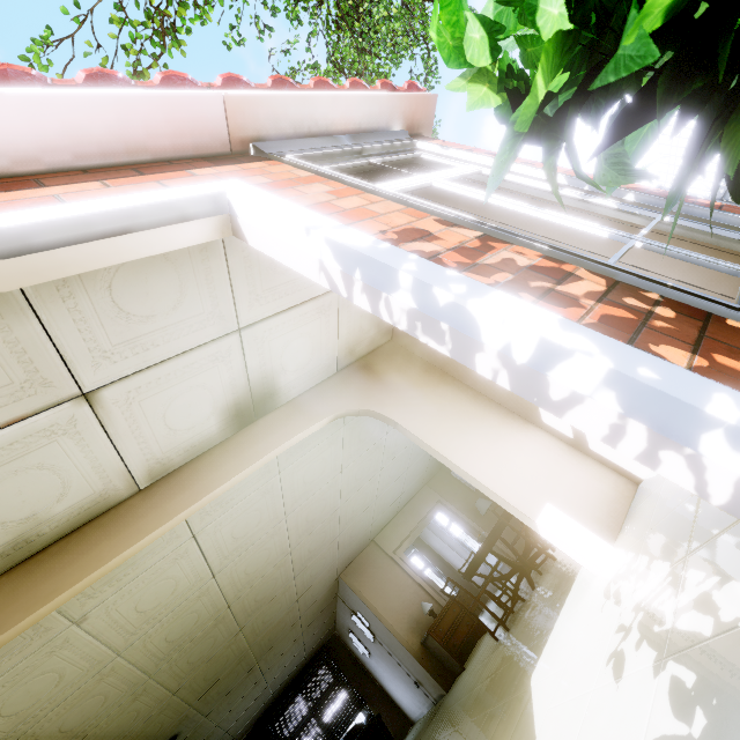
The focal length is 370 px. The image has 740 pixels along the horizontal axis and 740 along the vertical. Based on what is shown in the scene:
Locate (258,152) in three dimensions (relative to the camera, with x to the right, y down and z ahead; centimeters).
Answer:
(-64, -125, 212)

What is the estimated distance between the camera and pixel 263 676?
24.6 feet

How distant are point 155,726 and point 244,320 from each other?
597 cm

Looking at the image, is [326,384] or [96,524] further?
[326,384]

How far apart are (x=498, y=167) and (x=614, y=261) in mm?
688

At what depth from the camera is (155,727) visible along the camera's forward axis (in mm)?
4988

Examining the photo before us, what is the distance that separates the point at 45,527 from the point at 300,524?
130 inches

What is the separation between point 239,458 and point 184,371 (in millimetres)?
899

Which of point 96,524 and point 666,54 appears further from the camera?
point 96,524

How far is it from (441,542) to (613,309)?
40.7 feet

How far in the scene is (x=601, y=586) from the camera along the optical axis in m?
2.40

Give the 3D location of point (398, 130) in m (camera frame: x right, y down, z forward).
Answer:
(0.23, -1.92, 2.97)

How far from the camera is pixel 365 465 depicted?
5980mm

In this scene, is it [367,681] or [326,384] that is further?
[367,681]

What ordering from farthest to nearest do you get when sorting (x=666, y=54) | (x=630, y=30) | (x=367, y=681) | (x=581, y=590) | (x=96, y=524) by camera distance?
(x=367, y=681) > (x=581, y=590) > (x=96, y=524) > (x=666, y=54) > (x=630, y=30)

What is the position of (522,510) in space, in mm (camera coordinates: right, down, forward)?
(1181, 1092, 2875)

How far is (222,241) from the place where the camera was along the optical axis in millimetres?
2293

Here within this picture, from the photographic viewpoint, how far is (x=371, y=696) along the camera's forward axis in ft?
31.2

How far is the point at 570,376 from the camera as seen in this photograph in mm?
844

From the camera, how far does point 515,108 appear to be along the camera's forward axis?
3.39ft

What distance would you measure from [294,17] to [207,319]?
12.9 metres

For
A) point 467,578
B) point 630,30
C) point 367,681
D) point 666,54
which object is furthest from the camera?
point 367,681

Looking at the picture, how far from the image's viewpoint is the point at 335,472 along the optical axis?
525 cm
